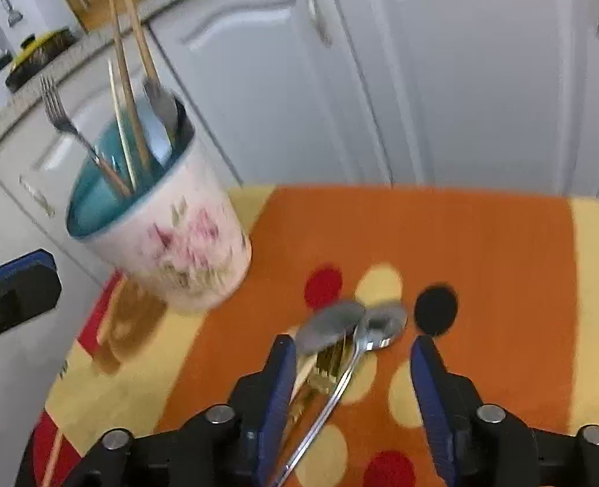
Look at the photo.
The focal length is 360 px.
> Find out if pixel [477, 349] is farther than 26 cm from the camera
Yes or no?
no
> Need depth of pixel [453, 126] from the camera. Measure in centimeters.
57.6 cm
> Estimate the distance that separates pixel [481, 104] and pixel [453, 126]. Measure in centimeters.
7.4 cm
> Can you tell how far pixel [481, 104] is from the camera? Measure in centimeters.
51.2 cm
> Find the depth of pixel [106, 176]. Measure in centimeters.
26.5 cm
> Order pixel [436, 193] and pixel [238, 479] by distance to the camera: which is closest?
pixel [238, 479]
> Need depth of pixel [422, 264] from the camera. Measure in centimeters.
22.6 cm
